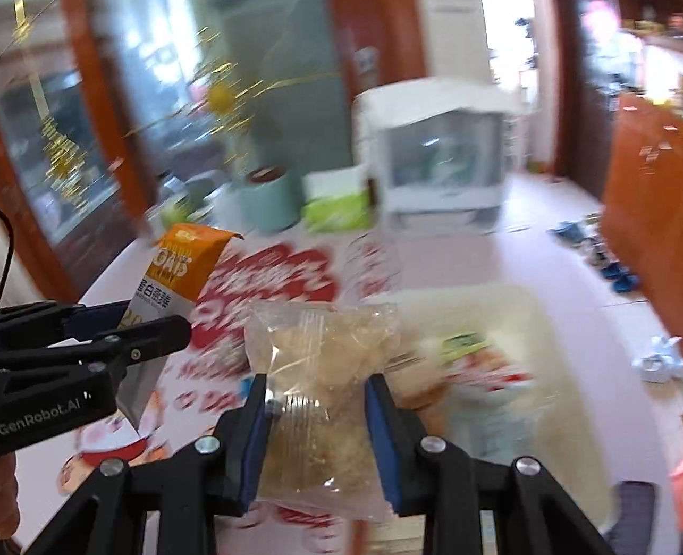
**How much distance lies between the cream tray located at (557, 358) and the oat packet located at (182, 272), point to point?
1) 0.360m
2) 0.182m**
1

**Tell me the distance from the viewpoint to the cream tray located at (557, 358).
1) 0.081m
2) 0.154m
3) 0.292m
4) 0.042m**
3

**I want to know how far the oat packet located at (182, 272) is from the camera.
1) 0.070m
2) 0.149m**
2

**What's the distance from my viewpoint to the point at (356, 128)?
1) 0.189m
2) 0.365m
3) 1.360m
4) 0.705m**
4

